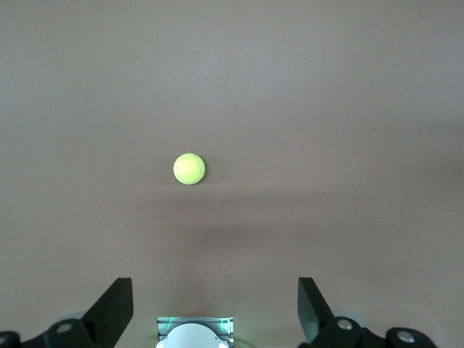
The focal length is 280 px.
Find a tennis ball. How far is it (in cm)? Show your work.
Position in the image: (189, 169)
Edge pixels: (172, 169), (205, 169)
Span in pixels = 205 - 172 = 33 px
True span ≈ 6.8 cm
Depth = focal length * true span / span in pixels = 280 * 6.8 / 33 = 57.7 cm
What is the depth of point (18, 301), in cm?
70.3
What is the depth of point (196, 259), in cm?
67.5
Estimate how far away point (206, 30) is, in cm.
57.4
